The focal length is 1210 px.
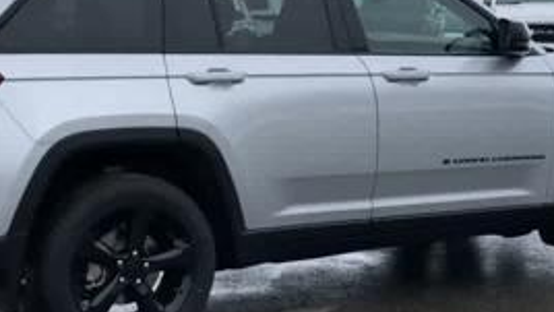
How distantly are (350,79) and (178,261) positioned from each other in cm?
120

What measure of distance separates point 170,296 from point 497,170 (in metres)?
1.88

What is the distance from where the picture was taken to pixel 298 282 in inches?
275

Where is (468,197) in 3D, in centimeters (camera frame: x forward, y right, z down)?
(624, 99, 21)

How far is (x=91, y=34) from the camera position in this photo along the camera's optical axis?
5340 millimetres

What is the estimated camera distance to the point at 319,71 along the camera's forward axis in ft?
18.8

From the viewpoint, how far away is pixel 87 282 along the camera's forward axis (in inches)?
213

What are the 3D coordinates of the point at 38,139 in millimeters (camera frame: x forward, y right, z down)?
(5064, -983, -68)

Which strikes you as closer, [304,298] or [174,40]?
[174,40]

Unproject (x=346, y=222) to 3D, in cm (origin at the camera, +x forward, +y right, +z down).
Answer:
(588, 34, 32)

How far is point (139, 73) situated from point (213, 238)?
0.87m

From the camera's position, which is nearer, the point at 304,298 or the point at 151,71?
the point at 151,71

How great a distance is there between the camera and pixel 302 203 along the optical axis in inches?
227

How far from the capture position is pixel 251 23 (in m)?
5.71

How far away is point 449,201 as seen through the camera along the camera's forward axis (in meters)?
6.17

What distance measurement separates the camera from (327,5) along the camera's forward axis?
593 centimetres

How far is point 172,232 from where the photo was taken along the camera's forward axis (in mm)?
5524

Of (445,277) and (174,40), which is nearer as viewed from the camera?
(174,40)

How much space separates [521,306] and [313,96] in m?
1.65

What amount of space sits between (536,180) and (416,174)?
0.80 m

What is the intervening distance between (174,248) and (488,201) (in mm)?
1770
